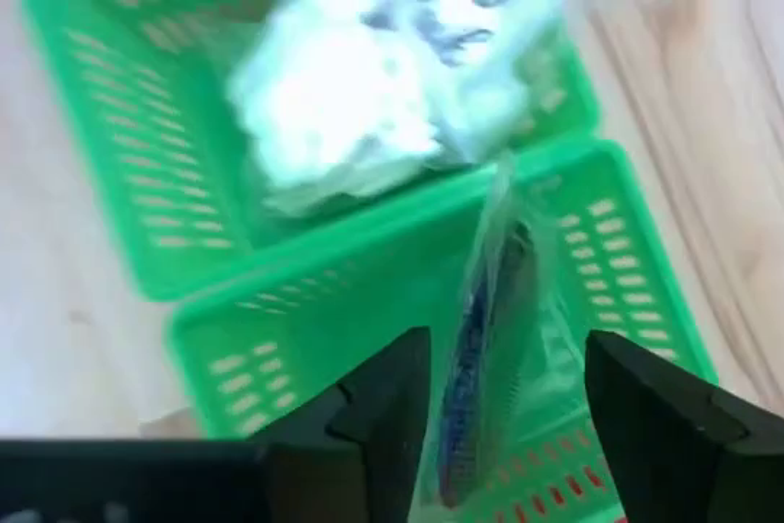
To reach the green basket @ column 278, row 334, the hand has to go left.
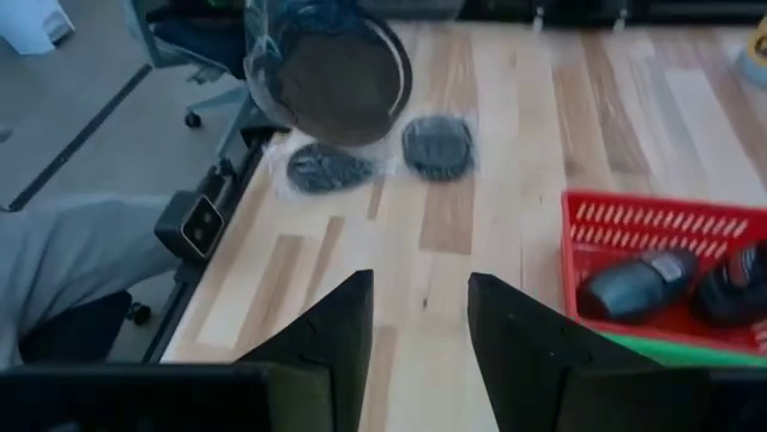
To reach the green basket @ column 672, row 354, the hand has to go right.
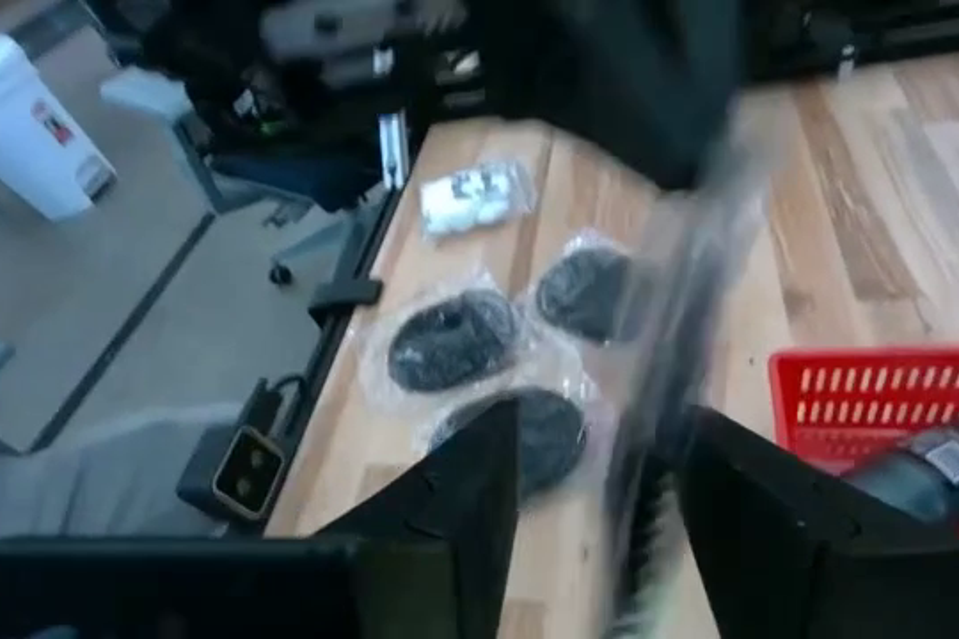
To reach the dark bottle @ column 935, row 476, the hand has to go right.
